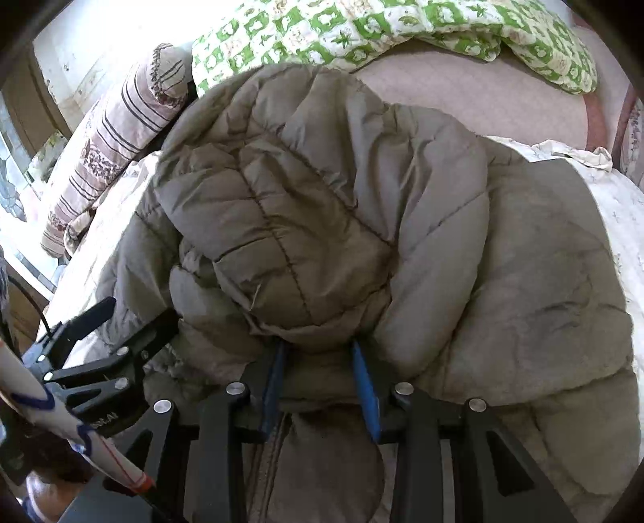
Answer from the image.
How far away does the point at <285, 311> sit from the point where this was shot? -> 4.2 inches
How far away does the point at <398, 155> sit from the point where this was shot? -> 4.4 inches
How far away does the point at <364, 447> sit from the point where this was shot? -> 3.8 inches
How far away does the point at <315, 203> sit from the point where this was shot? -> 4.7 inches
